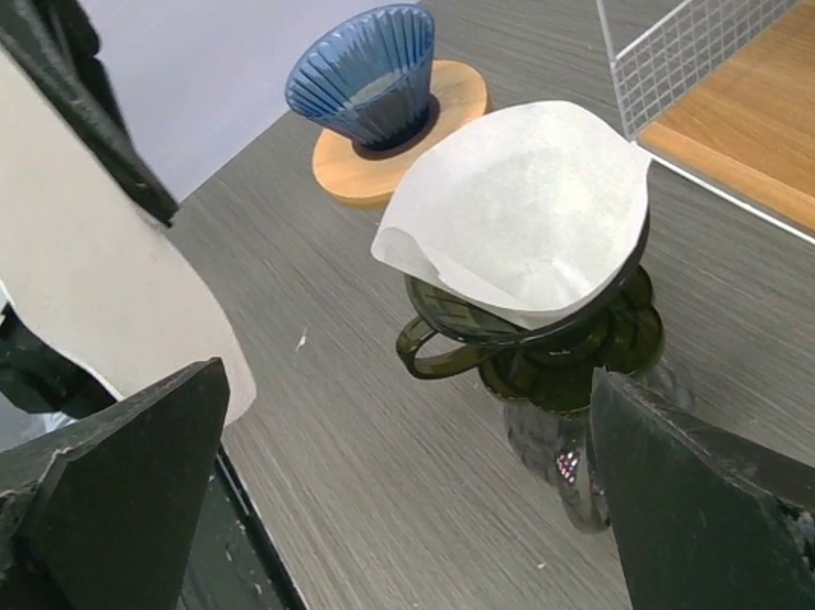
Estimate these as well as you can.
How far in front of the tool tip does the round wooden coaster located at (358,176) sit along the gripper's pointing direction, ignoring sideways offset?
~22.7 cm.
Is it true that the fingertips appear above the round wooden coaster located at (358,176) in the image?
No.
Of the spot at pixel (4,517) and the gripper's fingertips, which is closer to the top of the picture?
The gripper's fingertips.
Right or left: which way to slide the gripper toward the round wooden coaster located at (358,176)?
Left.
